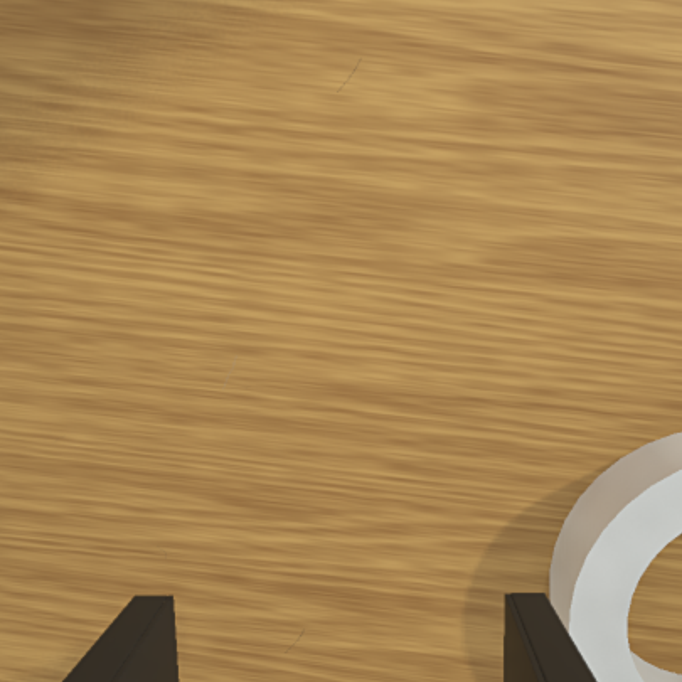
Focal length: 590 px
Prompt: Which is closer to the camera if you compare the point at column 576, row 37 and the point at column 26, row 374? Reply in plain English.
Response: Should be the point at column 576, row 37.

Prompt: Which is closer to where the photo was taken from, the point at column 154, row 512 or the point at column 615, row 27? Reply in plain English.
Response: The point at column 615, row 27, by the look of it.

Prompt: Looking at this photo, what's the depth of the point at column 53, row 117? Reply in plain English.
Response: It's roughly 196 mm from the lens.

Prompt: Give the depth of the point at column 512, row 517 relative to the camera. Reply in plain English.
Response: Approximately 204 mm.

